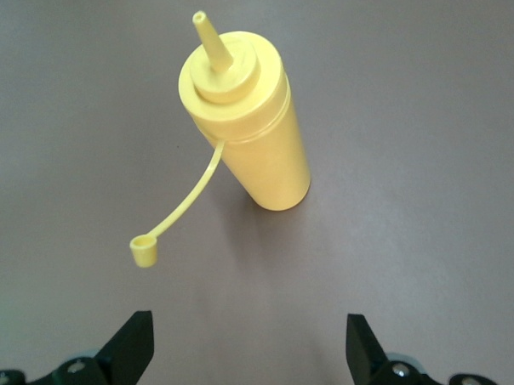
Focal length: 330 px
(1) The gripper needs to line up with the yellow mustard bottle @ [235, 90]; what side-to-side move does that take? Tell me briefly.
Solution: 9 millimeters to the left, roughly.
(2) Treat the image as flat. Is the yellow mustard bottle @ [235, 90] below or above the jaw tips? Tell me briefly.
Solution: In the image, the yellow mustard bottle @ [235, 90] is above the jaw tips.
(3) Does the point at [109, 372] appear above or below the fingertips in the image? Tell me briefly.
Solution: The point at [109, 372] appears below the fingertips in the image.
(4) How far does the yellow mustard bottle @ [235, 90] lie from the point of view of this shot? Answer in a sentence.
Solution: It's 170 millimeters away.
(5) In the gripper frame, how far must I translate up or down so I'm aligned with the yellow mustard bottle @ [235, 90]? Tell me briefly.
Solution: Target offset 116 millimeters up.
